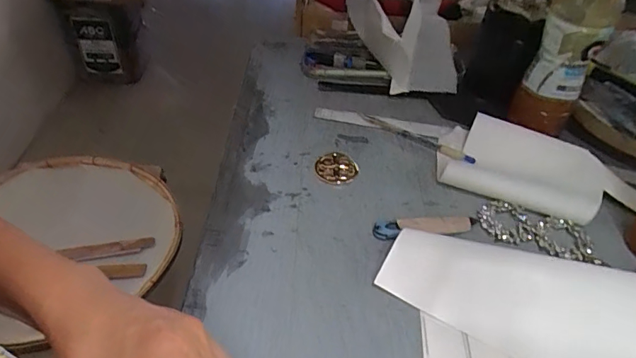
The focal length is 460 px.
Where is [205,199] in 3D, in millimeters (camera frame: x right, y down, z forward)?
(-404, 75, 1659)

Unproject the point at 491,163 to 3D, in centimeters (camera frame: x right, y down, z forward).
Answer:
(18.8, -1.7, 50.0)

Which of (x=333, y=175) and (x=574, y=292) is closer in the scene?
(x=574, y=292)

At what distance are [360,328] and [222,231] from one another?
0.503 feet

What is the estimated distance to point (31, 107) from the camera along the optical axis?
1.43 meters

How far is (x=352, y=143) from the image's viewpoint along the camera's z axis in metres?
0.52

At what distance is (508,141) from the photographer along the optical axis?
20.07 inches

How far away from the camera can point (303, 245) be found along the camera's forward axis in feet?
1.37

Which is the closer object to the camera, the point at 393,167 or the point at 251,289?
the point at 251,289

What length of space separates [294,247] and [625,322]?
264mm

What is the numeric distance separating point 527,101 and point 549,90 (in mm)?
25

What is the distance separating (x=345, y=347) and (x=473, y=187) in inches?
8.50

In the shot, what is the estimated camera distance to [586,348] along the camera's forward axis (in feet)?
1.10

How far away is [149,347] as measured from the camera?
0.26 metres

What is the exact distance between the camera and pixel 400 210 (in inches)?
17.83

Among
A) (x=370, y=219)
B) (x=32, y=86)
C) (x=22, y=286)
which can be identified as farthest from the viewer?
(x=32, y=86)

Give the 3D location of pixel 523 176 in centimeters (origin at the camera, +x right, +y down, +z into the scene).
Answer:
(20.9, -0.3, 47.0)

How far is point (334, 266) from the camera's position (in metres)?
0.40

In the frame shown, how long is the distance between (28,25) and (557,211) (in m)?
1.61

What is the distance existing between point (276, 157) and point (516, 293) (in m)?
0.27

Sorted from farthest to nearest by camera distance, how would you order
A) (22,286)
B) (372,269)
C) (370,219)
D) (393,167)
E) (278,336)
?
1. (393,167)
2. (370,219)
3. (372,269)
4. (278,336)
5. (22,286)

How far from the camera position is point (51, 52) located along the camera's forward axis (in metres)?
1.51

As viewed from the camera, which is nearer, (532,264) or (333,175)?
(532,264)
